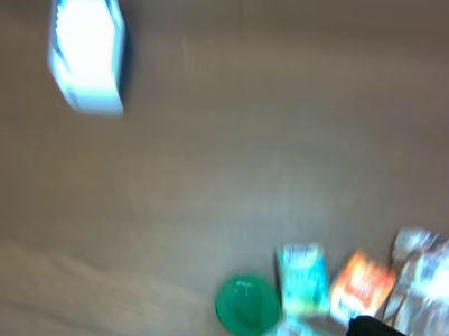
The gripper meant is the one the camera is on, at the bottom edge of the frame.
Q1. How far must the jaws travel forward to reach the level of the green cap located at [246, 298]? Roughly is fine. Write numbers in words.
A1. two hundred twenty millimetres

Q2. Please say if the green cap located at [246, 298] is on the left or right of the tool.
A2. right

